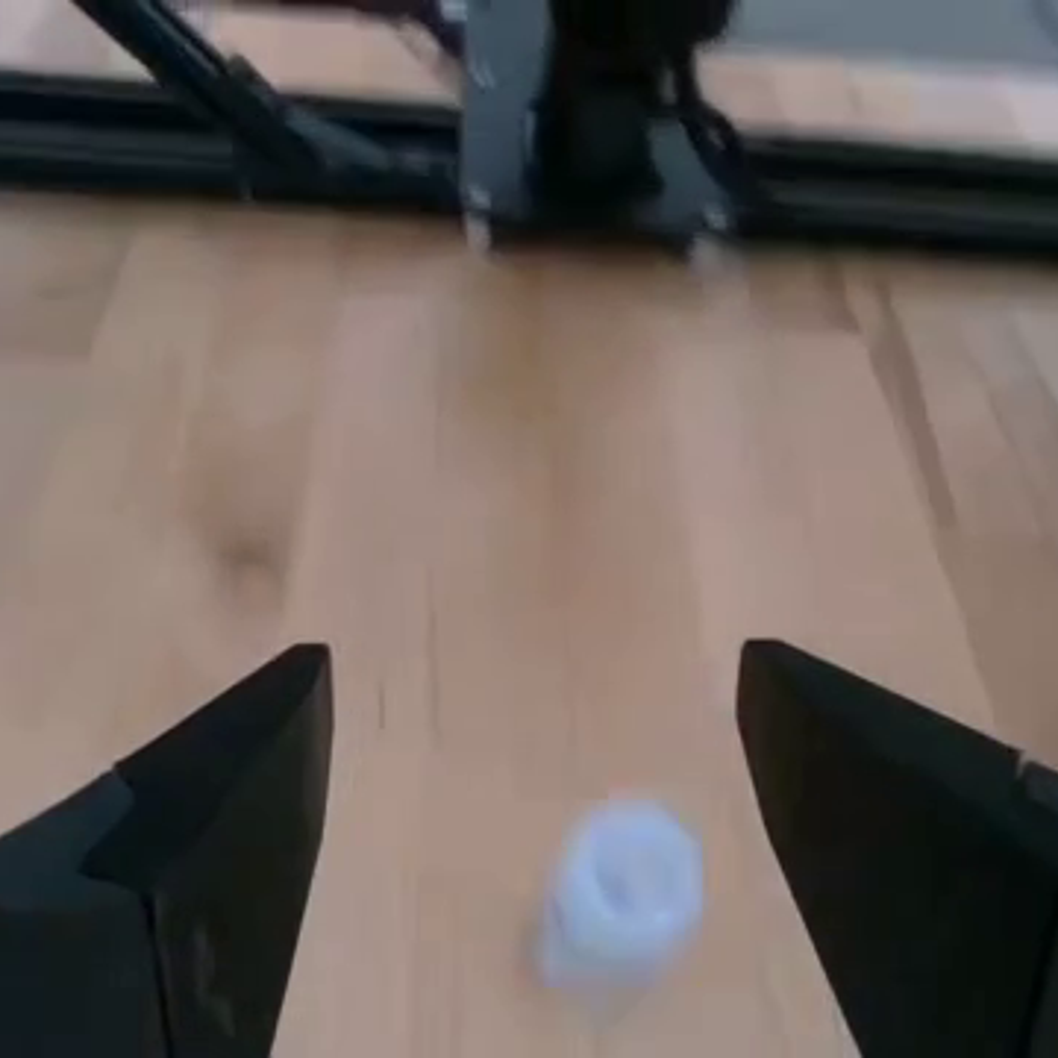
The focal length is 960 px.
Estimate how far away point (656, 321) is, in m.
0.423
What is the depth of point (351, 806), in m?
0.281
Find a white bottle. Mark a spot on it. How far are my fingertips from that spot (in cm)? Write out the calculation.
Where the fingertips would meet: at (559, 685), depth ≈ 10.9 cm
White bottle: at (627, 886), depth ≈ 21.3 cm
Forward = object depth − fingertip depth = 21.3 − 10.9 = 10.4 cm
Right of the fingertips ≈ 2.5 cm
Down from the fingertips ≈ 6.3 cm
Distance = √(forward² + right² + down²) = √(10.4² + 2.5² + 6.3²) = 12.4 cm
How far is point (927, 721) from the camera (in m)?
0.083
